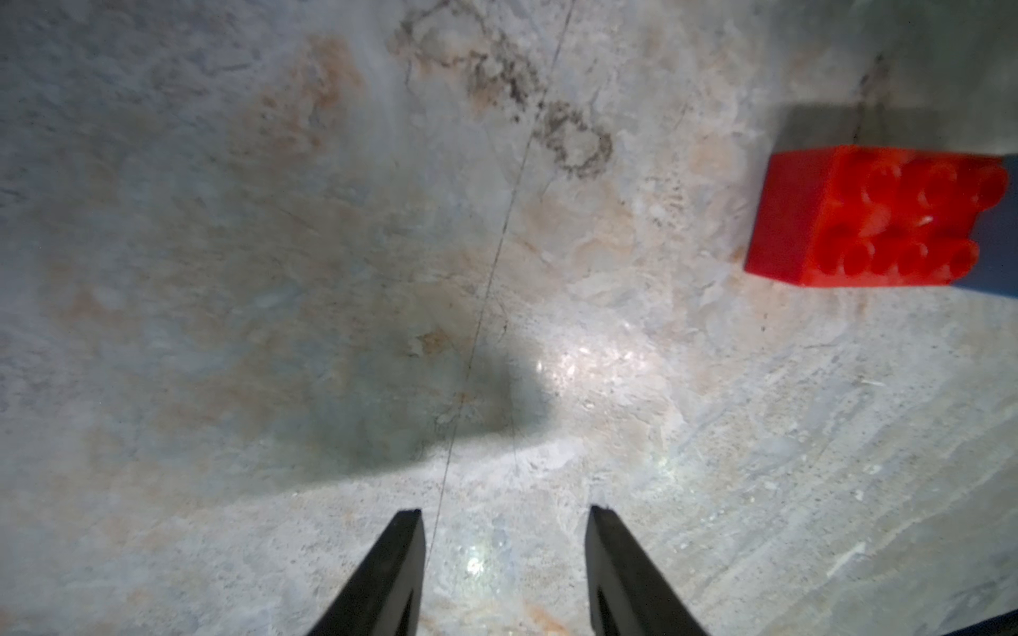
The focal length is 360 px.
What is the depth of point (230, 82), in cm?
7.5
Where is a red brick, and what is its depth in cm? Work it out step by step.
Pixel: (870, 220)
Edge pixels: (881, 286), (887, 148)
Apparent size = sqrt((887 - 881)^2 + (286 - 148)^2) = 138 px
Real size: about 3.3 cm
Depth = focal length * real size / apparent size = 360 * 3.3 / 138 = 8.6 cm
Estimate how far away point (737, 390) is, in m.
0.122
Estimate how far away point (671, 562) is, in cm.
14.5
